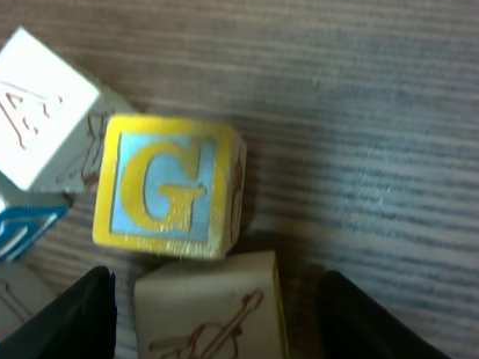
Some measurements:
(1) To keep the yellow-faced cube near (167,211) in the shot while discarding one half, left or right, which half goes?
Solution: Right
(2) Of left or right, which half of the picture contains the yellow-faced cube near (167,211)?
Solution: Left
